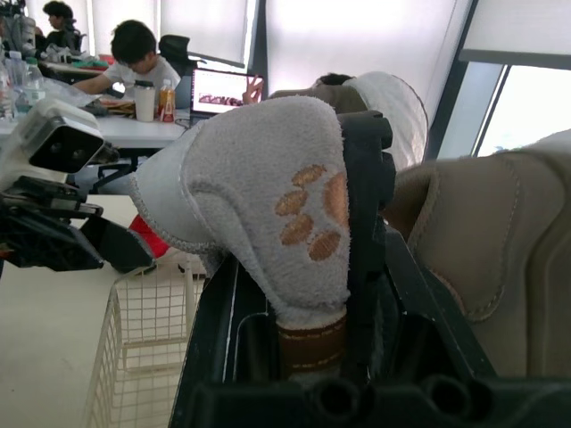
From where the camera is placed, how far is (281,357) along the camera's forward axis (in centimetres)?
6.3

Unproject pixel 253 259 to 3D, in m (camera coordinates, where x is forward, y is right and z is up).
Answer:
(0.060, -0.006, -0.008)

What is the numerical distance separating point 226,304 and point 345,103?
0.216 meters

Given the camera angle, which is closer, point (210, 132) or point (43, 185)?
point (210, 132)

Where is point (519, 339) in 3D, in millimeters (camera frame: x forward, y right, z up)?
(100, 68, -36)

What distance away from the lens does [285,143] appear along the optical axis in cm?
6.2

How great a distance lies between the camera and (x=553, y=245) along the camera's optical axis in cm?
9.5

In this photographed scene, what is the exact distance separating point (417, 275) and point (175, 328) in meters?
0.410

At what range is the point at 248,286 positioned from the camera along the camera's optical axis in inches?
2.57

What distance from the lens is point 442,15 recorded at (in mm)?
1034

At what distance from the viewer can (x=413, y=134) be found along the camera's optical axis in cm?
24.9

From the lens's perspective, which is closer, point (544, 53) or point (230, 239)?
point (230, 239)

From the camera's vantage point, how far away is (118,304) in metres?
0.324

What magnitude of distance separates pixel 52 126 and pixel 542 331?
28.3cm

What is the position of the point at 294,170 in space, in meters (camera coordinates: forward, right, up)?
(0.060, 0.002, 0.007)

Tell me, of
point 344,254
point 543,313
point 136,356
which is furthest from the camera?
point 136,356

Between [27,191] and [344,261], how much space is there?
0.844 ft

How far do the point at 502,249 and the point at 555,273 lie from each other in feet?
0.048

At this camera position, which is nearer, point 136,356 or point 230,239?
point 230,239

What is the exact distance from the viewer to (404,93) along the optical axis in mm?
252

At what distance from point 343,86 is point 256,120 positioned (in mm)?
213

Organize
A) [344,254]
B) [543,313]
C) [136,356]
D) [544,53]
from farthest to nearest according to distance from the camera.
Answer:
[544,53] > [136,356] > [543,313] > [344,254]

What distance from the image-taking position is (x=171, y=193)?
2.82 inches
